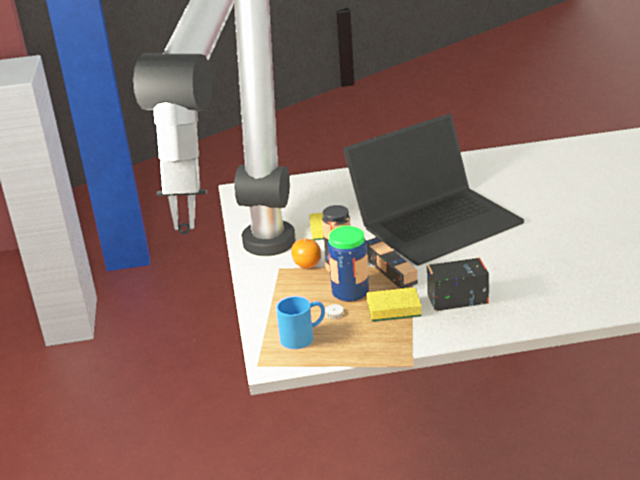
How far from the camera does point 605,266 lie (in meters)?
2.059

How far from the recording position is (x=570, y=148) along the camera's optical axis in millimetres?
2588

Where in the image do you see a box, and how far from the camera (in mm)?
(391, 264), 2058 mm

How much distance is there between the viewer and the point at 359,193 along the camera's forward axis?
225.9 cm

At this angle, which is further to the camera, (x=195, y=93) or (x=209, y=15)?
(x=209, y=15)

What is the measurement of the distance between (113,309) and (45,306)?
0.317 meters

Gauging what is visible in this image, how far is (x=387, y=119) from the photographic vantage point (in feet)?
15.969

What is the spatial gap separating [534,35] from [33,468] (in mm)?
4274

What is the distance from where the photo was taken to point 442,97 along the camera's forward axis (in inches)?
199.78

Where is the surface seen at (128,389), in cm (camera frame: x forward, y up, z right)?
(307.6, -49.7, -63.7)

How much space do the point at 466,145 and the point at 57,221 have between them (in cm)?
218.1

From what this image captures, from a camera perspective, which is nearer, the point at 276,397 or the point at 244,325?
the point at 244,325

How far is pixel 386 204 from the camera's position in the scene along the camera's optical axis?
229.4 centimetres

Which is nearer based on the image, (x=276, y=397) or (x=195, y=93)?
(x=195, y=93)

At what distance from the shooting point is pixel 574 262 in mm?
2083

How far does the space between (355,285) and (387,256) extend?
0.467ft

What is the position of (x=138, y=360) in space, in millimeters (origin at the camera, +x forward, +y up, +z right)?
(3210, -418, -630)

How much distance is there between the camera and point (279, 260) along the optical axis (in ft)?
7.158

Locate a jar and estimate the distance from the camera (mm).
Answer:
[348, 263], 1954 mm
